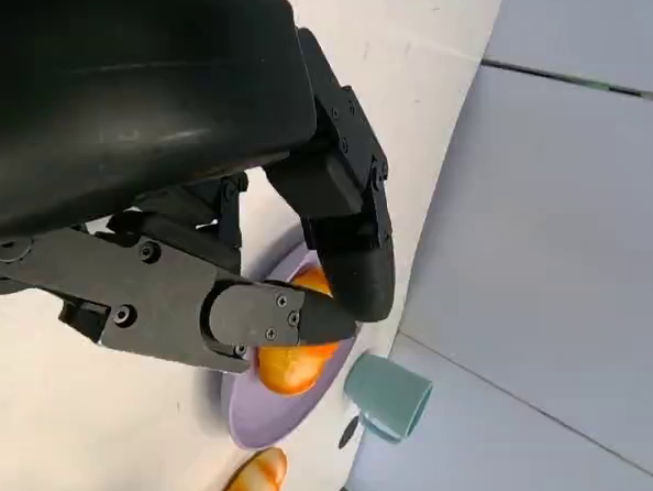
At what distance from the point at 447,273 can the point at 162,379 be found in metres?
0.434

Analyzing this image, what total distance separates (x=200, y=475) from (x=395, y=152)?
0.323 metres

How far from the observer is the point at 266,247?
0.290 metres

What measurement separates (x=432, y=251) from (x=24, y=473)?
0.507m

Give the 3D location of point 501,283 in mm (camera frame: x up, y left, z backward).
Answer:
(-48, -222, -548)

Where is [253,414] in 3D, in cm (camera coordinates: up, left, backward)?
(-14.0, 6.0, -35.5)

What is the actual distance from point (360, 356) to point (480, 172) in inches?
10.98

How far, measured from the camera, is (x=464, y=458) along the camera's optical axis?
0.644 meters

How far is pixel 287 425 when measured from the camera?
38.4cm

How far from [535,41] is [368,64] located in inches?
10.84

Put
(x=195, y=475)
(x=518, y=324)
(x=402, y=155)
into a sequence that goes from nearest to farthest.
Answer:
(x=195, y=475)
(x=402, y=155)
(x=518, y=324)

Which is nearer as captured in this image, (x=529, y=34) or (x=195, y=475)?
(x=195, y=475)

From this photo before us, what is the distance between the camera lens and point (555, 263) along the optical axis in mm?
504

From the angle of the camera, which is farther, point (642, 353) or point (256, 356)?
point (642, 353)

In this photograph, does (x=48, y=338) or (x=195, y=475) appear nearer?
(x=48, y=338)

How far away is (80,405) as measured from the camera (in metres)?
0.204

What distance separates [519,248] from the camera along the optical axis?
52.6cm

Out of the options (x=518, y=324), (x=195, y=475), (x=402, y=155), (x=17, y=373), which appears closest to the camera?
(x=17, y=373)

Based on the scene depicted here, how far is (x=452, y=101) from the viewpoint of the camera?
49.1 centimetres

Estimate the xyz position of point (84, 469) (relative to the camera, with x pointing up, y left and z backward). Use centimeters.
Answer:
(-11.8, 12.7, -22.2)

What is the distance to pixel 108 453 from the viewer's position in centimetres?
23.3

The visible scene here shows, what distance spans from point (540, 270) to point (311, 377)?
1.100 feet

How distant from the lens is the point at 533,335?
1.765 ft
